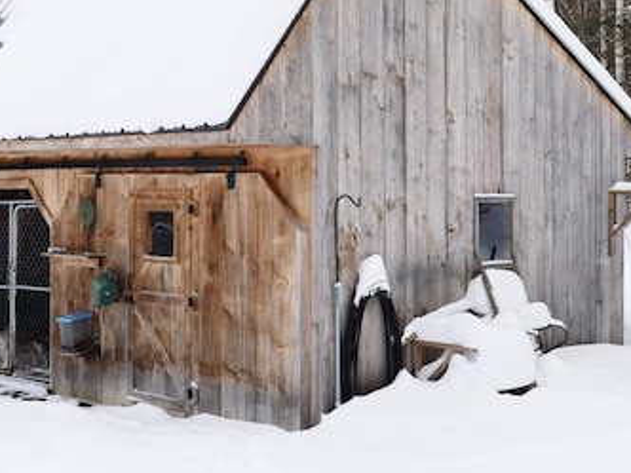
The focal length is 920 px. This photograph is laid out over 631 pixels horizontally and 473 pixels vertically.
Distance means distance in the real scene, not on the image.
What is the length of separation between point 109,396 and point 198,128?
11.1 feet

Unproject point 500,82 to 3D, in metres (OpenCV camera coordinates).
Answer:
(1.93, -1.61, 9.72)

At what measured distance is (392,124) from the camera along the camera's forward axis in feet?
28.3

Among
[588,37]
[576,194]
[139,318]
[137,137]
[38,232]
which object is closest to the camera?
[137,137]

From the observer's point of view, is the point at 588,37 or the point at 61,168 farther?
the point at 588,37

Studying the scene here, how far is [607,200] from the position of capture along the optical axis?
1109 centimetres

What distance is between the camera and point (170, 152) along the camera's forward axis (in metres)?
8.35

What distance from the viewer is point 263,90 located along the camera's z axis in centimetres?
722

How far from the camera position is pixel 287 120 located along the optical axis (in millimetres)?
7469

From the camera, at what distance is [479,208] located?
972cm

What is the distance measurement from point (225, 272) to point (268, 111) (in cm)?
164

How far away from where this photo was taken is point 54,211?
9.45 meters

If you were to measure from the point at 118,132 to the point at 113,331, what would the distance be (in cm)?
233

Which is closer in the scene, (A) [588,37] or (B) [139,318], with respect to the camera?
(B) [139,318]

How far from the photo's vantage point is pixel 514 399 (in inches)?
315

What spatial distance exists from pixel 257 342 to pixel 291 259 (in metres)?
0.83

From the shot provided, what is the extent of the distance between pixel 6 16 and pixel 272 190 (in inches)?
205

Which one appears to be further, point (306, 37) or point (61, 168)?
point (61, 168)

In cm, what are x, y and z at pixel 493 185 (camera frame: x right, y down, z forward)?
(184, -54, 973)

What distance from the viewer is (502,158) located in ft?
32.1

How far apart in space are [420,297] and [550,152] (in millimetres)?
2593

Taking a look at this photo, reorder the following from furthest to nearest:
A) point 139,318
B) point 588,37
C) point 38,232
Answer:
point 588,37, point 38,232, point 139,318

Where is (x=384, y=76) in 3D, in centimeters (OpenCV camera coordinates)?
(64, -148, 852)
